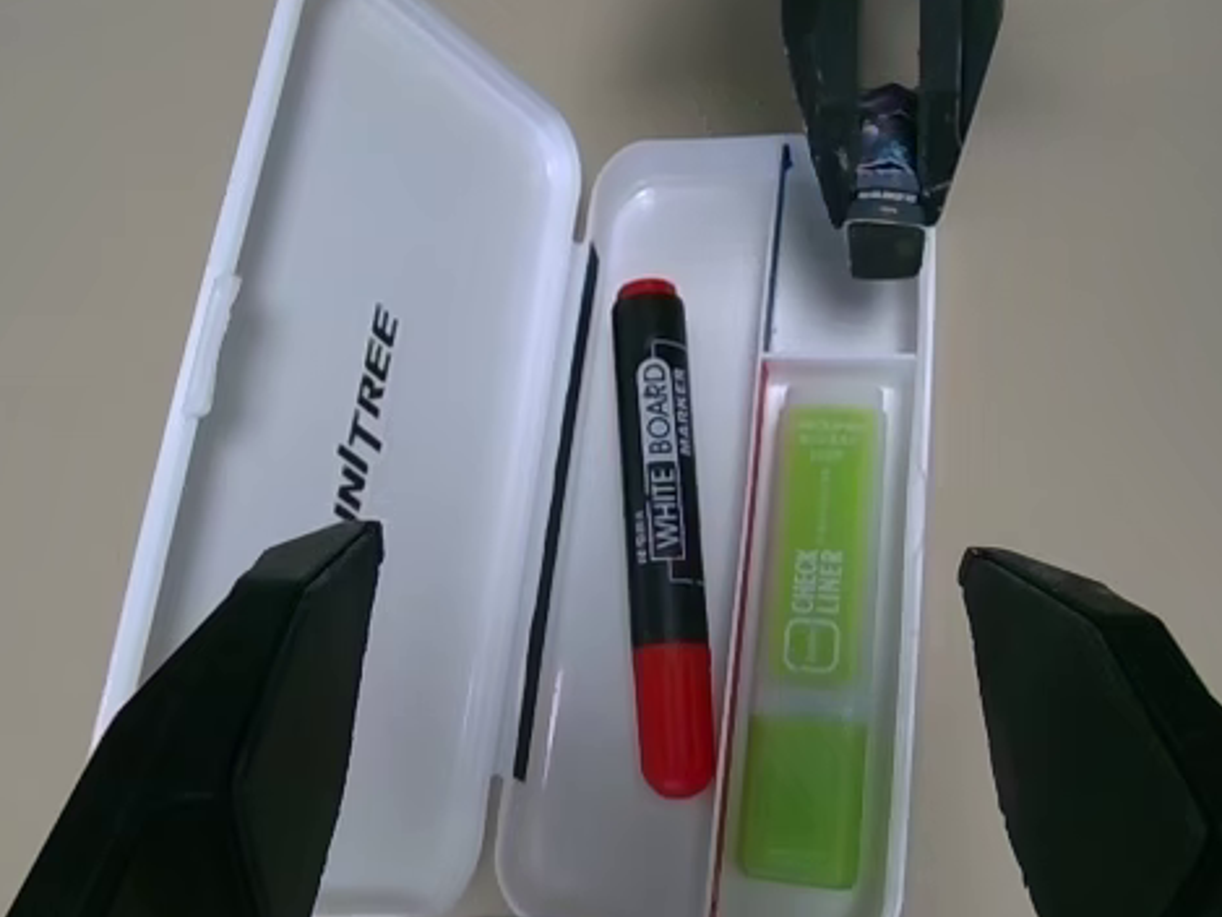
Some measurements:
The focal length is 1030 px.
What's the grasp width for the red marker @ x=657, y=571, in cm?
The red marker @ x=657, y=571: about 1.7 centimetres.

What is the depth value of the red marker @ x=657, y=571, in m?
About 0.234 metres.

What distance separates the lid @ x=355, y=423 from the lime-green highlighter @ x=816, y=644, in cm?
That's roughly 11.0 centimetres.

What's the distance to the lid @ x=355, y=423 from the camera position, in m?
0.220 metres from the camera.

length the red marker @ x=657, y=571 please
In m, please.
Somewhere around 0.125 metres.

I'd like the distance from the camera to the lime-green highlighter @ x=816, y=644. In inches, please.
Depth: 8.8 inches.

